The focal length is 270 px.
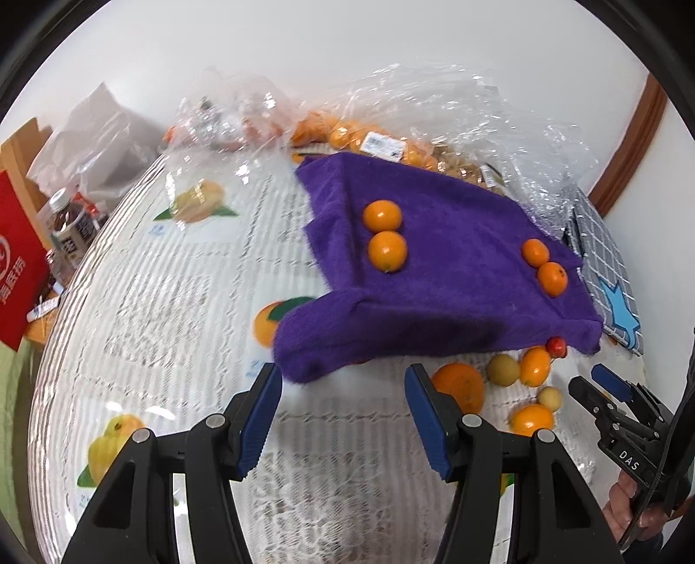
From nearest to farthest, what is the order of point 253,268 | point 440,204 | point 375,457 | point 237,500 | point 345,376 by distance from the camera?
point 237,500 < point 375,457 < point 345,376 < point 253,268 < point 440,204

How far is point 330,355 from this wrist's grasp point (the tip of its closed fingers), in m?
0.030

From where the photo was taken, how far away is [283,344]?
0.148m

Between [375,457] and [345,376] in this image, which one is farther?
[345,376]

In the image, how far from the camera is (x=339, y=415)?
15.3 cm

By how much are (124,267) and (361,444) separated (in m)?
0.234

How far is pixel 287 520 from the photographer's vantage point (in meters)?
0.110

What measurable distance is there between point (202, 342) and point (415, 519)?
179 mm

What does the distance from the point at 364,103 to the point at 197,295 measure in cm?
35.3

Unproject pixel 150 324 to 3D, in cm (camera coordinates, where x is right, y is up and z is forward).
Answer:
(-13.9, -1.7, 15.6)

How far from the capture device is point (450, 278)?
0.766 ft

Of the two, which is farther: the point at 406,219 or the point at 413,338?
the point at 406,219

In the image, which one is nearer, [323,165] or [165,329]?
[165,329]

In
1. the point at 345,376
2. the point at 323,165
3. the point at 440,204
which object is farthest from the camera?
the point at 440,204

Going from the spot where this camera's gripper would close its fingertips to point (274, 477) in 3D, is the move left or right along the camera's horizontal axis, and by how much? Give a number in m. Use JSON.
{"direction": "left", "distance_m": 0.039}

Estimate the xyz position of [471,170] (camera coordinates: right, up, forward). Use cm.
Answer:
(19.3, 19.8, 33.6)

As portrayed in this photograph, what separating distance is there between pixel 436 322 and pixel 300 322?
0.282 ft

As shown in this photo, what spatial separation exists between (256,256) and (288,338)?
0.298ft

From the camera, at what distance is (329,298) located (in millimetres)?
153

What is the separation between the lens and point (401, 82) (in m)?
0.303

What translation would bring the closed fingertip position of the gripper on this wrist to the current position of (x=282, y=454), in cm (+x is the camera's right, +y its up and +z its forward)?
(-3.5, -5.3, 0.3)

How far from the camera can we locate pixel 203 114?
0.726 ft

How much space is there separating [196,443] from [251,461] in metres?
0.018

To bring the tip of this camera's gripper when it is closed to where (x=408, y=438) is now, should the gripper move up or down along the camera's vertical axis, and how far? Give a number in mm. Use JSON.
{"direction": "down", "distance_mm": 53}

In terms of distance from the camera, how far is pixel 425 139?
1.143ft

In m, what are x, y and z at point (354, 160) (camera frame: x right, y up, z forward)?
(0.012, 0.155, 0.266)

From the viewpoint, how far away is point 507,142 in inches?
12.11
